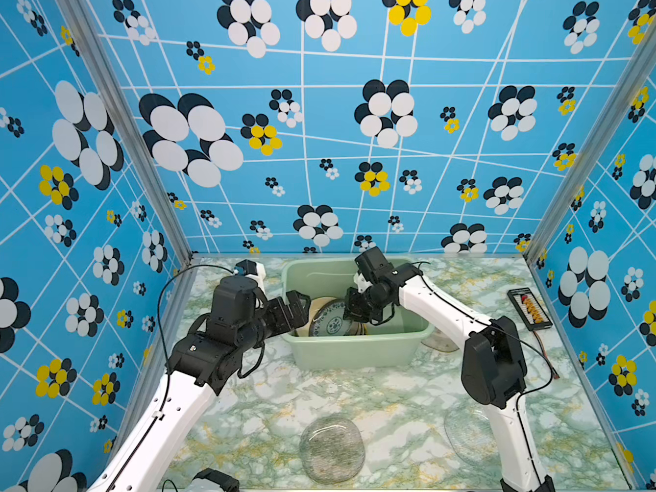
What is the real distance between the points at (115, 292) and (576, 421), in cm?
118.5
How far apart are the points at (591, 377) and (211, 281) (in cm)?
114.0
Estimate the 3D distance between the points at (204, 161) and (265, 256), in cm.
36.1
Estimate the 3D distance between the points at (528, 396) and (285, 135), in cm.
92.0
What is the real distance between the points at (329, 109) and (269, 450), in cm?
83.9
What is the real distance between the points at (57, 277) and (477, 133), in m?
1.022
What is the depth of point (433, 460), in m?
0.822
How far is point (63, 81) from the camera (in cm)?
71.9
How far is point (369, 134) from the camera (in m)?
0.943
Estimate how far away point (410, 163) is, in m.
1.016
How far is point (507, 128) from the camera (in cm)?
92.9
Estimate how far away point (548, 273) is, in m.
1.176
